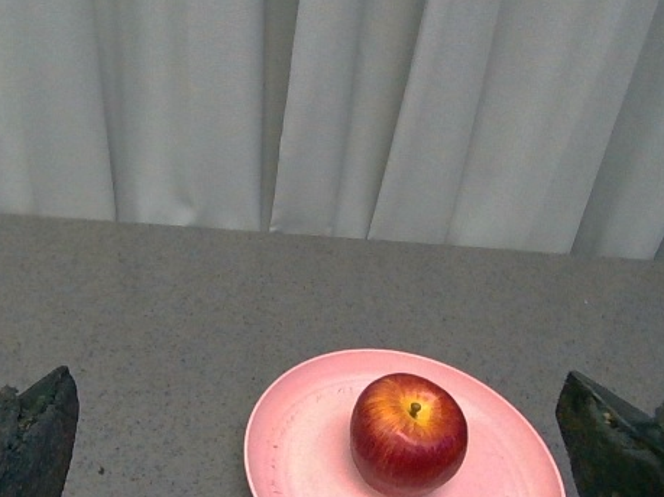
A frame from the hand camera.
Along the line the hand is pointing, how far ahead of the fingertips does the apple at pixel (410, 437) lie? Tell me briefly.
Roughly 19.5 cm ahead of the tips.

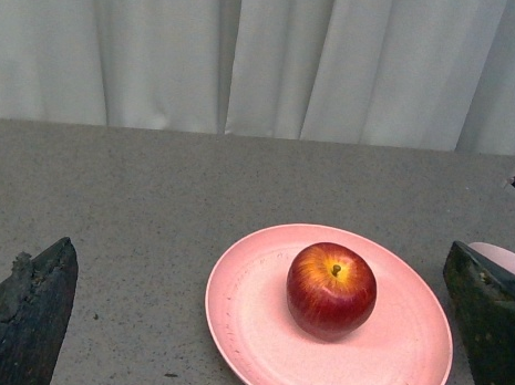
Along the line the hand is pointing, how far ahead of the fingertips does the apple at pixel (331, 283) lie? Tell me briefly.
Roughly 20.1 cm ahead of the tips.

